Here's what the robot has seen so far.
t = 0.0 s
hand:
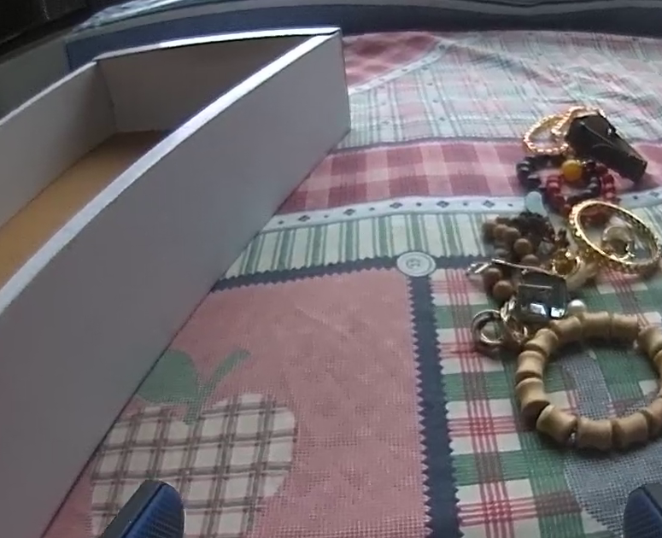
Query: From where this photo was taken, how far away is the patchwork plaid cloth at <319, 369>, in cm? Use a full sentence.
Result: The camera depth at the patchwork plaid cloth at <319, 369> is 27.1cm.
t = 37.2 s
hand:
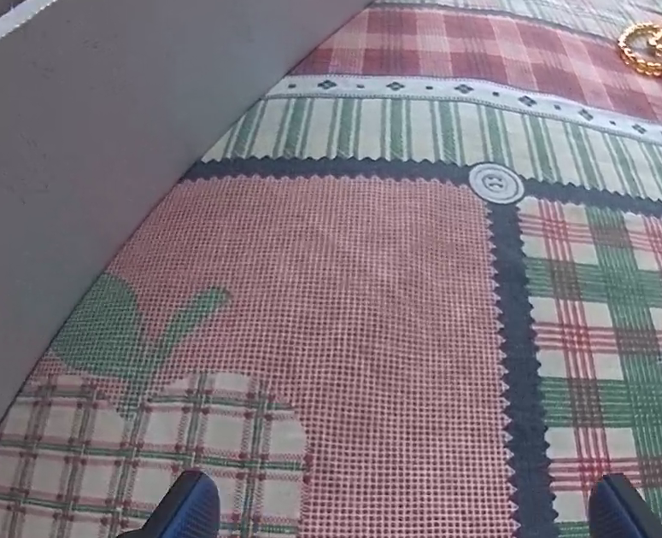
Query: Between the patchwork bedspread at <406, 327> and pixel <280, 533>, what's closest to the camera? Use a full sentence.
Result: The nearer to the camera, of the patchwork bedspread at <406, 327> and pixel <280, 533>, is pixel <280, 533>.
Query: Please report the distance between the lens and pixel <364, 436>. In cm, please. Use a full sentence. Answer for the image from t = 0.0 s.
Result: The camera sees pixel <364, 436> at a depth of 23.4cm.
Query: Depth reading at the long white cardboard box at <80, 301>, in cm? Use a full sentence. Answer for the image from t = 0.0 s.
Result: The camera is separated from the long white cardboard box at <80, 301> by 23.5cm.
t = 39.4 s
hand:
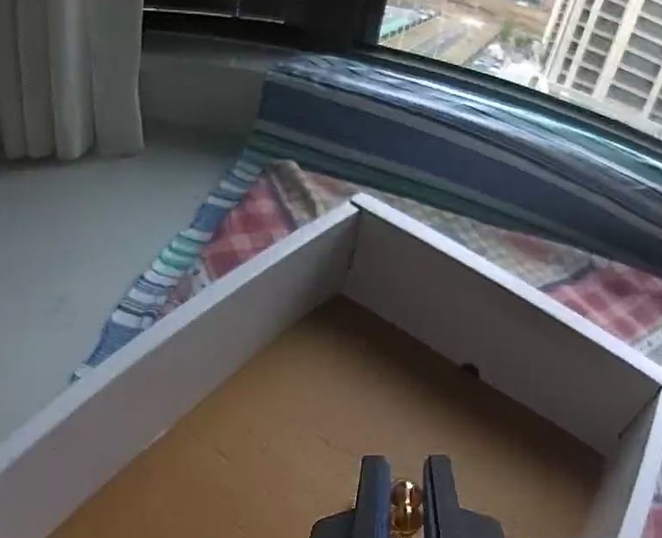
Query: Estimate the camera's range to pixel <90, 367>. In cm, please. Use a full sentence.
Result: Pixel <90, 367> lies at roughly 40.8cm from the camera.
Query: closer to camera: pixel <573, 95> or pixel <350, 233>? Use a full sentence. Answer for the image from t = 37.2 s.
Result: Out of pixel <573, 95> and pixel <350, 233>, closest to the camera is pixel <350, 233>.
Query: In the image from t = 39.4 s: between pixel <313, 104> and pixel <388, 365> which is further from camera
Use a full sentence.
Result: Between pixel <388, 365> and pixel <313, 104>, the one that lies farther from the camera is pixel <313, 104>.
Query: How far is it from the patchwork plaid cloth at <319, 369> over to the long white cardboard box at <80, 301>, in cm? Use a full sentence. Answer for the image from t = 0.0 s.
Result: The distance of the patchwork plaid cloth at <319, 369> from the long white cardboard box at <80, 301> is about 12.7cm.
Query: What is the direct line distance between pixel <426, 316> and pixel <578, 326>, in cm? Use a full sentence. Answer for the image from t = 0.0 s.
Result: Measured in 3D, the distance from pixel <426, 316> to pixel <578, 326> is 8.5cm.
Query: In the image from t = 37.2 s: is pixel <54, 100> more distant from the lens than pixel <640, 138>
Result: No.
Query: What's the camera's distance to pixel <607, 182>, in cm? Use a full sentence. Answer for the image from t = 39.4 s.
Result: In camera coordinates, pixel <607, 182> has a depth of 56.9cm.
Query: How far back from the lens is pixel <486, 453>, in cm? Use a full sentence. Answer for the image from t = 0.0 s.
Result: The range from the camera to pixel <486, 453> is 21.8cm.
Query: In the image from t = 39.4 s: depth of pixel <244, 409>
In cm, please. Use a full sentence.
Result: From where the picture was taken, pixel <244, 409> is about 38.5cm away.
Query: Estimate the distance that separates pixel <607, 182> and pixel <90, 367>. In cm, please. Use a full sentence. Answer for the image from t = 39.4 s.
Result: distance from pixel <607, 182> to pixel <90, 367> is roughly 58.8cm
